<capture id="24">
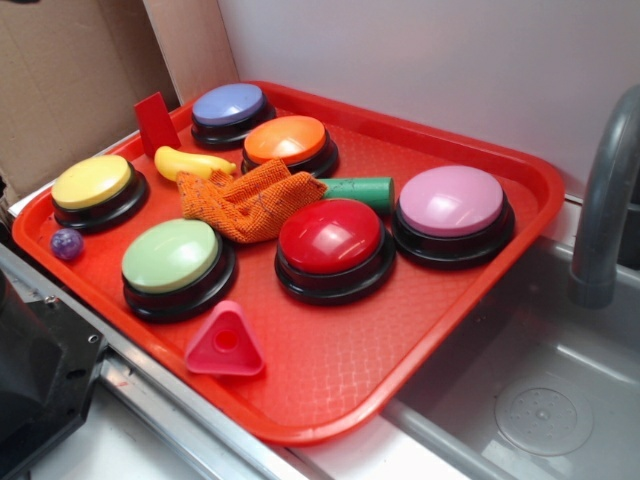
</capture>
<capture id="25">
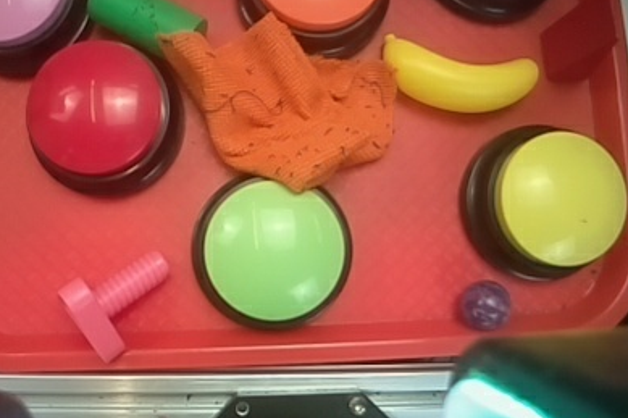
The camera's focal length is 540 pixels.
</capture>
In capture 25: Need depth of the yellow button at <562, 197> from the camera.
0.269 m

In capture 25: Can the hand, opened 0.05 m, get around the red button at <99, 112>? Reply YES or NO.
NO

